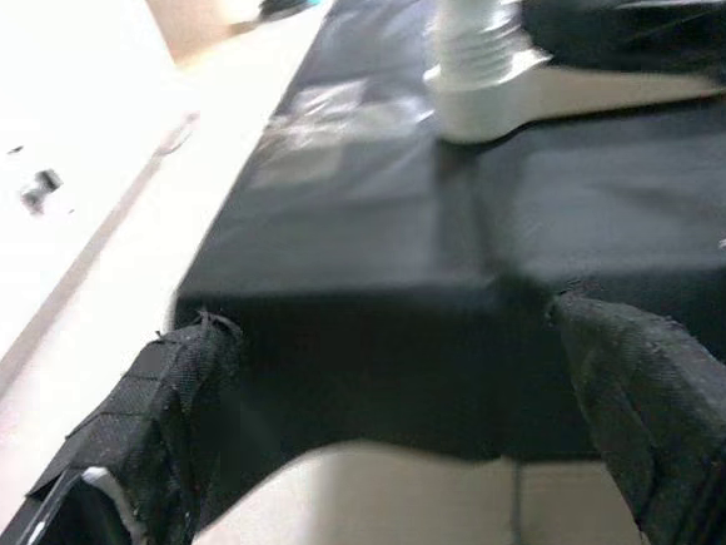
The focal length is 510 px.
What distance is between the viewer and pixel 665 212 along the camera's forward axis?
0.746 feet

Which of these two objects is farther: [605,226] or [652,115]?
[652,115]

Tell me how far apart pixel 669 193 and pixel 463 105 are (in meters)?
0.121

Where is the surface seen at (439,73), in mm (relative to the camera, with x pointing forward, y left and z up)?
(300, -46, 119)

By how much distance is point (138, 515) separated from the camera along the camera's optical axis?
0.065m

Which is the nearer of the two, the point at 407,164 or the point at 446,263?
the point at 446,263

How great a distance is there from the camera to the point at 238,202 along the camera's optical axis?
31.6 centimetres

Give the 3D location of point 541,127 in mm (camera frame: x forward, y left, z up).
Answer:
(303, -107, 87)

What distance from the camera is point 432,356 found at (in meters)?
0.243

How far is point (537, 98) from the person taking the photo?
1.000ft

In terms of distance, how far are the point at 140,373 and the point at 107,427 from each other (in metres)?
0.011

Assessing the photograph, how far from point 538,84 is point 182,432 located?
29.6 cm

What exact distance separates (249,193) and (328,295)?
0.372 feet

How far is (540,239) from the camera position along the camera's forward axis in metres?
0.234

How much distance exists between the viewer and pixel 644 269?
0.685 feet

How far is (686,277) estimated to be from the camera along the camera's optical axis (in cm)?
20.3

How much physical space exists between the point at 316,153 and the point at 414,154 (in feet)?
0.230

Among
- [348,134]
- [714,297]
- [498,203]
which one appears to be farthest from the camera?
[348,134]

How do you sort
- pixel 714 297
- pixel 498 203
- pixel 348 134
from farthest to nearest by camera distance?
pixel 348 134, pixel 498 203, pixel 714 297

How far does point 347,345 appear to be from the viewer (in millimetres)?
249

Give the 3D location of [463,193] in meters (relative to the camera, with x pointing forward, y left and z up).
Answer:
(0.278, -0.055, 0.044)

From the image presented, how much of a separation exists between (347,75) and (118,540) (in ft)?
1.414
